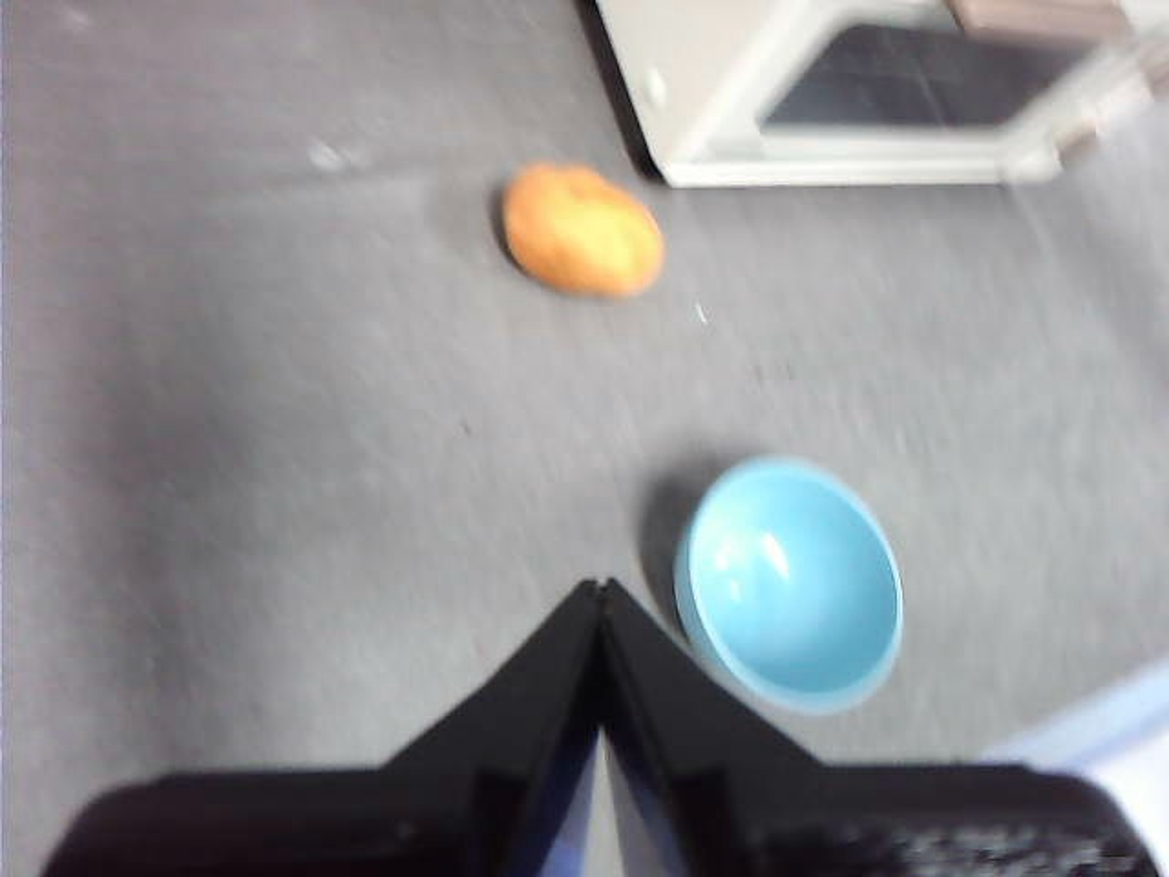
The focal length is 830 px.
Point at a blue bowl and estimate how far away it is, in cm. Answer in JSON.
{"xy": [789, 581], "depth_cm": 45.3}
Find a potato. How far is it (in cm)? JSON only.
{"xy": [579, 231], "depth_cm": 44.1}
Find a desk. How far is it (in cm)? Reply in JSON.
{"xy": [240, 457], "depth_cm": 37.9}
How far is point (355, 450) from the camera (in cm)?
40.0
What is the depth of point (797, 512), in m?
0.45
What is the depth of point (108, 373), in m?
0.37
